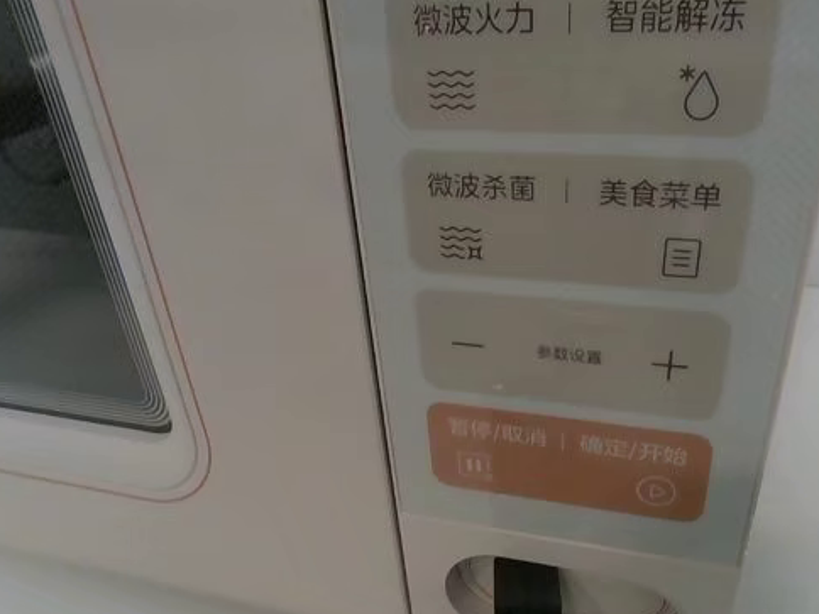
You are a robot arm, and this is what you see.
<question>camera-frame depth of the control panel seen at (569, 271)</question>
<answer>Approximately 11.7 cm.</answer>
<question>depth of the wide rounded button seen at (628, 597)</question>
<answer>Approximately 16.4 cm.</answer>
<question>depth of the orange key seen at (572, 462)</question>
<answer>Approximately 13.8 cm.</answer>
